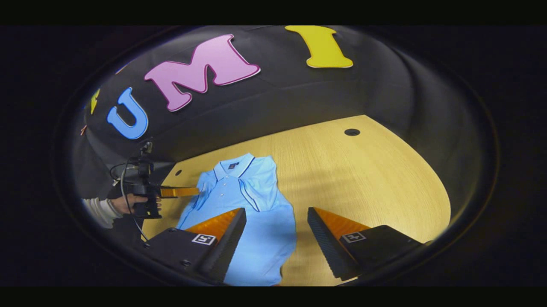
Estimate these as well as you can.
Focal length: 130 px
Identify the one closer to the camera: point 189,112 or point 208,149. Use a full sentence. Comparing how far point 189,112 and point 208,149 are from the camera, the nearer is point 189,112.
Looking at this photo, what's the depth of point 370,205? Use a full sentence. The photo places point 370,205 at a depth of 0.207 meters.
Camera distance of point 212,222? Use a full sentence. The depth of point 212,222 is 0.102 meters.
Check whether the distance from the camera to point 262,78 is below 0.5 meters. yes
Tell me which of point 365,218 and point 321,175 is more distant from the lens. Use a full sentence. In terms of distance to the camera, between point 365,218 and point 321,175 the larger belongs to point 321,175.
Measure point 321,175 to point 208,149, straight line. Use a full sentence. A string stretched from point 321,175 to point 208,149 would measure 0.567 meters.
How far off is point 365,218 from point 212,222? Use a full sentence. Measured point to point, point 212,222 and point 365,218 are 0.276 meters apart.
